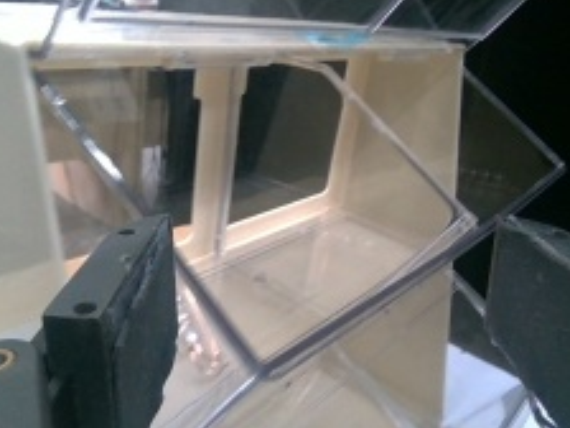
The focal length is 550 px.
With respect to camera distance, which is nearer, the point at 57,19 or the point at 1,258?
the point at 57,19

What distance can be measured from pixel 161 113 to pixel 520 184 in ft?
0.65

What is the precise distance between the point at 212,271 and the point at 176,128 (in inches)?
2.93

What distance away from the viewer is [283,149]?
13.32 inches

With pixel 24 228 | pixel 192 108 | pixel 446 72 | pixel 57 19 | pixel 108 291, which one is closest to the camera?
pixel 108 291

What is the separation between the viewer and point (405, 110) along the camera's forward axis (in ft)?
1.15

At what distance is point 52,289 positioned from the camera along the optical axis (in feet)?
0.47

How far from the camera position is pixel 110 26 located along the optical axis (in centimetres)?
13.6

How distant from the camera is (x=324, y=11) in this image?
0.612ft

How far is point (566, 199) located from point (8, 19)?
881 millimetres

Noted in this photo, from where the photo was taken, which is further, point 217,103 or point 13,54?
point 217,103

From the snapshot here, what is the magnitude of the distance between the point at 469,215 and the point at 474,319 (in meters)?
0.15

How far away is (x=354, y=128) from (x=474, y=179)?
0.09 meters

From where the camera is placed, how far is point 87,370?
7.1 cm

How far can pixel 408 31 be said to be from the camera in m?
0.24

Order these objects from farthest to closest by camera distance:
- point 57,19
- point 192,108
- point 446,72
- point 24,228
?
1. point 446,72
2. point 192,108
3. point 24,228
4. point 57,19

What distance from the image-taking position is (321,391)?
40.3 centimetres

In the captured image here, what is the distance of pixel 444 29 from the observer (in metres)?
0.26

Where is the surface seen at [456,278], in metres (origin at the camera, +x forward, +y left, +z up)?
(0.348, -0.108, -0.041)

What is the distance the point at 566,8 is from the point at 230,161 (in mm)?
741

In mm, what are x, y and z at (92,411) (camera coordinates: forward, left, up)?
(73, 26, -27)

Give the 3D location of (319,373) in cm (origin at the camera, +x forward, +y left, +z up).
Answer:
(41.9, -2.6, -12.3)

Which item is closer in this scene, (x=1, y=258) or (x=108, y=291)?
(x=108, y=291)
